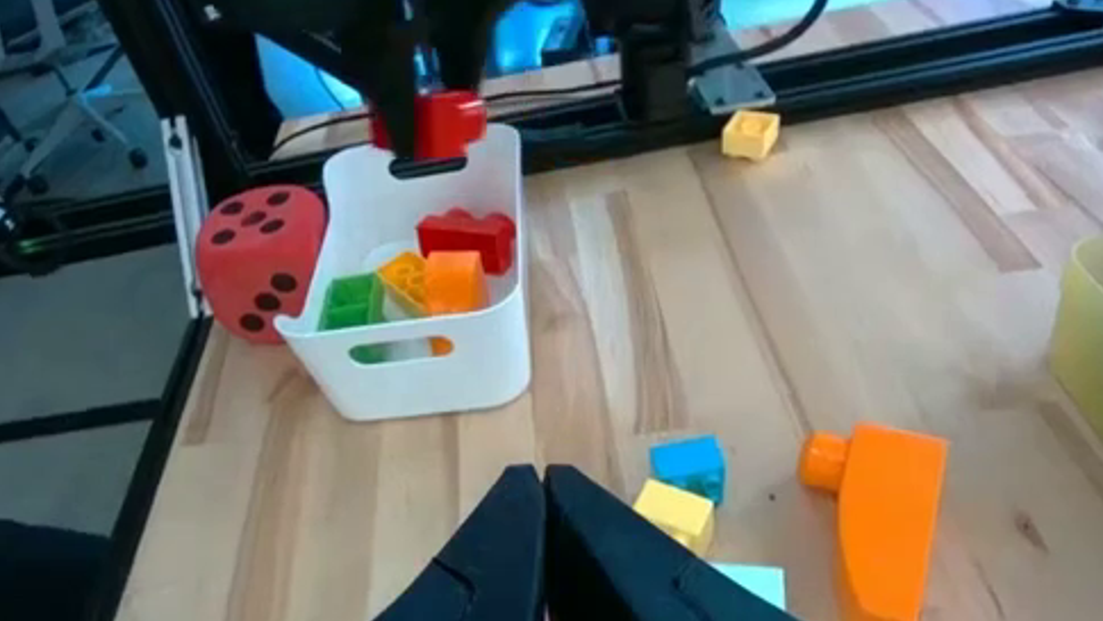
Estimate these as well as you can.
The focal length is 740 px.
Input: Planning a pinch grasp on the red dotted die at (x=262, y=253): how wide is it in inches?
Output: 3.0 inches.
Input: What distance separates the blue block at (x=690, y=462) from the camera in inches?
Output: 13.7 inches.
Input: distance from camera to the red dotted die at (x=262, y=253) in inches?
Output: 18.2 inches.
